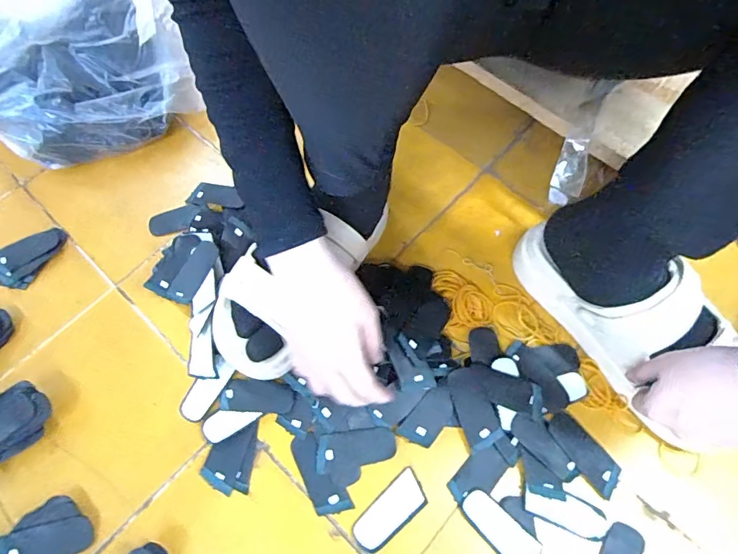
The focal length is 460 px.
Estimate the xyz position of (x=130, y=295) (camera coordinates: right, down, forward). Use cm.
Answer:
(-25.8, 2.0, 47.1)

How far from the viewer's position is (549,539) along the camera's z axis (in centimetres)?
40.5

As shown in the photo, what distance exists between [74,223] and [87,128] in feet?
0.364

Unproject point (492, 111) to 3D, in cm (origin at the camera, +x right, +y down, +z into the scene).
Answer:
(15.2, -20.7, 59.4)

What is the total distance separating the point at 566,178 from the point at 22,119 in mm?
596

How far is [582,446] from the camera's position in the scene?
0.444 metres

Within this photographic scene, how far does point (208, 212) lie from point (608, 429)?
0.461 metres

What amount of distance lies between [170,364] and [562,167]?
0.441 m

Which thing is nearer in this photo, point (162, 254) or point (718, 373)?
point (718, 373)

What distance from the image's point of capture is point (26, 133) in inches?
19.33

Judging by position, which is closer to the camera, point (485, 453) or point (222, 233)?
point (485, 453)

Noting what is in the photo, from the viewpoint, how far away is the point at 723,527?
425 mm

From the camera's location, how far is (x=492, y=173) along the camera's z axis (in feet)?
1.875

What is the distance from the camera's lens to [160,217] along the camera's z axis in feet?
1.684

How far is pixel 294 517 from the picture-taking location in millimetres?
400

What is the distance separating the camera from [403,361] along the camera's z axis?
1.439ft

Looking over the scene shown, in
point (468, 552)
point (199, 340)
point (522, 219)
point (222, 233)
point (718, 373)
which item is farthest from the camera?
point (522, 219)

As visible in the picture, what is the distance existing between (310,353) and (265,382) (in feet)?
0.289

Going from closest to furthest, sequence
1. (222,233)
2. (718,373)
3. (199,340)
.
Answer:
(718,373)
(199,340)
(222,233)

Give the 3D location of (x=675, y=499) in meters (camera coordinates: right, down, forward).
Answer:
(0.267, 0.196, 0.435)

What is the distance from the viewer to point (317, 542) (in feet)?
1.289

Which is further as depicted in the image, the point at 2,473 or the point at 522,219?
the point at 522,219

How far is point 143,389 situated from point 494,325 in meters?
0.361
